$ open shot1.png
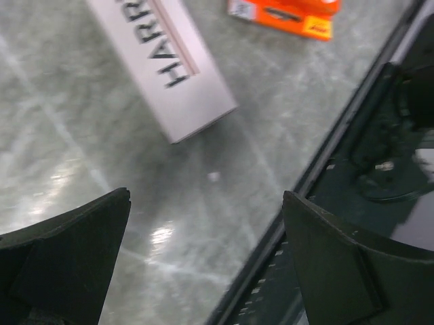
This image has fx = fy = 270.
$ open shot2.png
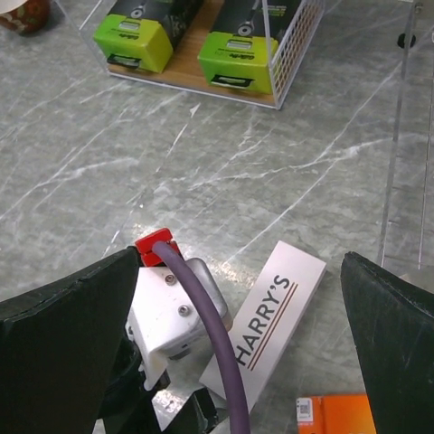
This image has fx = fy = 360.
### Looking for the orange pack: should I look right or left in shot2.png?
right

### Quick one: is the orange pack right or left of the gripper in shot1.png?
right

